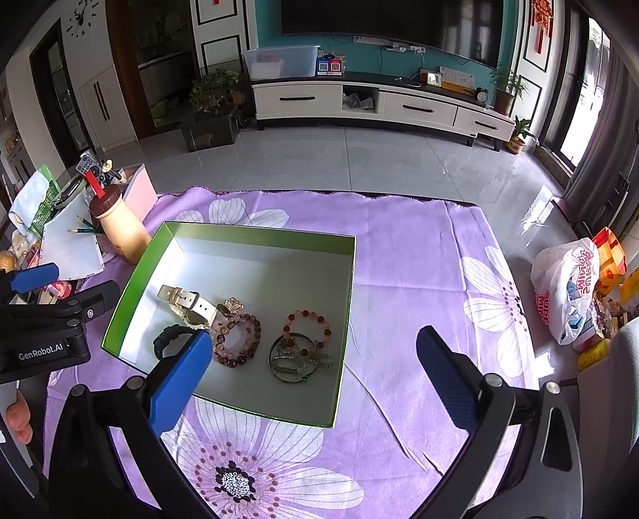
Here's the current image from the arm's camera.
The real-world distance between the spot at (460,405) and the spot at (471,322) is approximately twenty-eight centimetres.
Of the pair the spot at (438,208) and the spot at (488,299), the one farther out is the spot at (438,208).
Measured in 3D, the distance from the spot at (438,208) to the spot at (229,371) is forty-four centimetres.
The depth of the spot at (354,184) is one hundred twenty centimetres.
